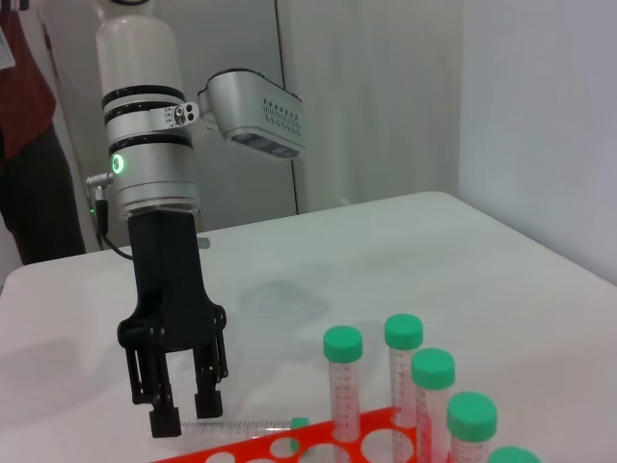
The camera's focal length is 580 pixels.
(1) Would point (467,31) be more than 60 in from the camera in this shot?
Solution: No.
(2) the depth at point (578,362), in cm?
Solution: Approx. 46.8 cm.
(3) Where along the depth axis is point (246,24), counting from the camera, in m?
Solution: Approx. 1.991 m.
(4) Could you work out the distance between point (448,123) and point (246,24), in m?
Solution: Approx. 1.080 m.
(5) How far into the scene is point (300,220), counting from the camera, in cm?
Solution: Approx. 80.3 cm.
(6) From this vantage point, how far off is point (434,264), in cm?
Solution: Approx. 64.8 cm.
